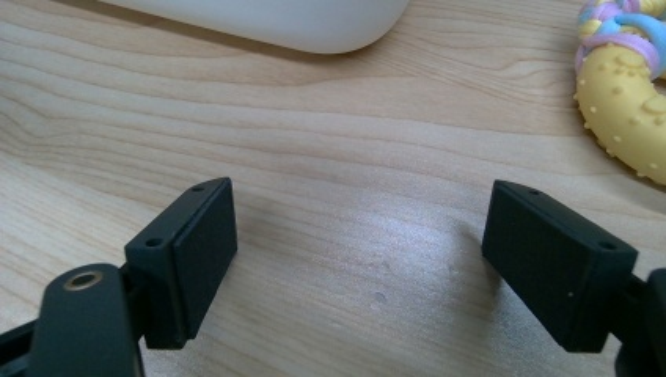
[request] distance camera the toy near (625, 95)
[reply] The toy near (625, 95) is at a depth of 10.6 centimeters.
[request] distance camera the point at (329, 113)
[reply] The point at (329, 113) is at a depth of 12.7 centimeters.
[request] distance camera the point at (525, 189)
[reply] The point at (525, 189) is at a depth of 8.2 centimeters.
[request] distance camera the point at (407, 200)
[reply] The point at (407, 200) is at a depth of 11.0 centimeters.
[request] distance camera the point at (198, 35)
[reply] The point at (198, 35) is at a depth of 14.7 centimeters.
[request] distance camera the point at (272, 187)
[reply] The point at (272, 187) is at a depth of 11.3 centimeters.
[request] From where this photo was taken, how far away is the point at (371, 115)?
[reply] Seen from the camera, the point at (371, 115) lies at a depth of 12.6 centimeters.
